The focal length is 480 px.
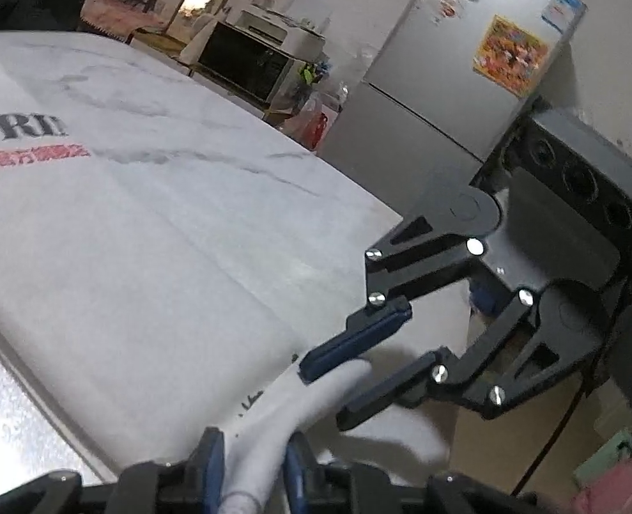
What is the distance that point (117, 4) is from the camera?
257.7 centimetres

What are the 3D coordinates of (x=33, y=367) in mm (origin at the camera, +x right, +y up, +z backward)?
(-97, -36, -140)

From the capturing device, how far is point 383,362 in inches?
11.24

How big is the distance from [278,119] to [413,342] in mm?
2076

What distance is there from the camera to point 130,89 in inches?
16.75

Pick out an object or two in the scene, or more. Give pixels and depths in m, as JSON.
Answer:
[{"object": "fridge", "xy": [462, 58], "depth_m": 1.641}, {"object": "white shopping bag", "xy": [111, 249], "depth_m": 0.198}]

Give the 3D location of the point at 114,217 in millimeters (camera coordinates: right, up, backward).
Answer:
(-96, 22, -216)

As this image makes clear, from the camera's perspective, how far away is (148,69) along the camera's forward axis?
52.0cm

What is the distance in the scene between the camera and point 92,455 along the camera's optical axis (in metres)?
0.13

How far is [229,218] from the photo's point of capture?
12.37 inches

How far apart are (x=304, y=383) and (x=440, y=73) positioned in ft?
5.70

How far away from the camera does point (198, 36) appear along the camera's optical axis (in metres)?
2.22

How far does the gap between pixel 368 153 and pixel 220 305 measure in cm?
171.6

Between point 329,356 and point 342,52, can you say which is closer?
point 329,356

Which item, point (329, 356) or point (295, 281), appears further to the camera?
point (295, 281)

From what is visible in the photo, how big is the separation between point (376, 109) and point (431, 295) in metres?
1.53

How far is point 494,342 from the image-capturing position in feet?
0.70

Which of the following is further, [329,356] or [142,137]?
[142,137]
